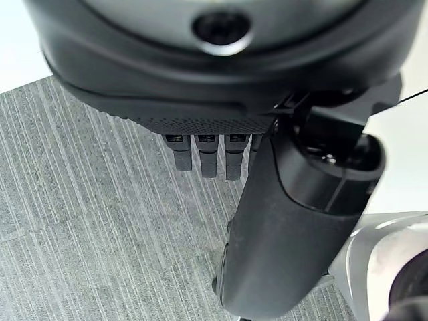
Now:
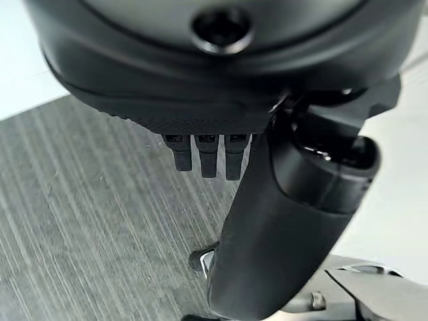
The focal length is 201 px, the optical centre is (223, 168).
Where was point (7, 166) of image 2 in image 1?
[67, 118]
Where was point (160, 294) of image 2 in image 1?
[198, 253]
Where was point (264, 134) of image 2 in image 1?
on the gripper
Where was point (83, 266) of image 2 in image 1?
[131, 219]
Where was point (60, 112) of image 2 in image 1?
hidden
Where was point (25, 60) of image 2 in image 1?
hidden
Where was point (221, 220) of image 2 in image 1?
hidden
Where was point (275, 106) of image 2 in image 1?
on the gripper
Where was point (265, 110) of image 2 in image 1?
on the gripper
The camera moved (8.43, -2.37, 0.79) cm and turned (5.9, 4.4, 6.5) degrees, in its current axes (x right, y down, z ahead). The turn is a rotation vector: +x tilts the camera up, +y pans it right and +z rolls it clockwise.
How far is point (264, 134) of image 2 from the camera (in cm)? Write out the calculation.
Same point in image 1: it moves with the camera, so can't triangulate
Depth by eye: about 6.7 cm
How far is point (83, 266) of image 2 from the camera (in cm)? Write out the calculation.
Same point in image 1: (131, 219)
Lens distortion: small
With the camera's turn undone = (131, 219) rotated by (-5.9, -4.4, -6.5) degrees = (116, 256)
Disparity in x = 116 - 83 = 33 px
Pixels from centre = 116 - 223 = -107 px
Depth = (focal length * move right - pixels from centre * move ahead) / disparity = (201 * 8.43 - (-107) * 0.79) / 33 = (1694.43 - (-84.53)) / 33 = 1778.96 / 33 = 53.9 cm
